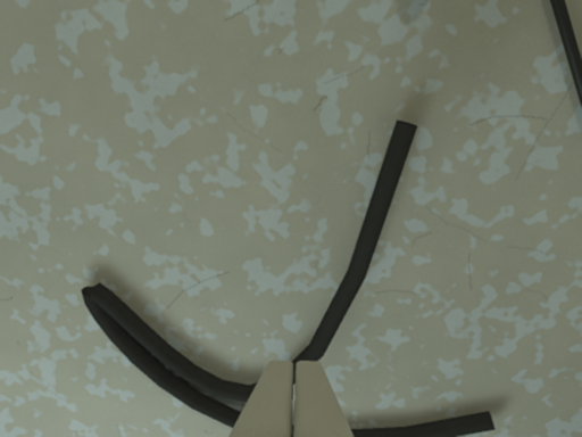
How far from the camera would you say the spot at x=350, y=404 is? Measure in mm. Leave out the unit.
187
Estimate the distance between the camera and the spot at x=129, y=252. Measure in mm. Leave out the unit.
170
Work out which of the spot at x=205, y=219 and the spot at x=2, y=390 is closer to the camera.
spot at x=205, y=219
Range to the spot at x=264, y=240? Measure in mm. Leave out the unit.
165
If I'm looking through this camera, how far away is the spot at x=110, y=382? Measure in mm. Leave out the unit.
192
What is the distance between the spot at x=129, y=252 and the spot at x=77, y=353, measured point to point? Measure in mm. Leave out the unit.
54
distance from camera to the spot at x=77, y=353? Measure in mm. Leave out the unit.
188
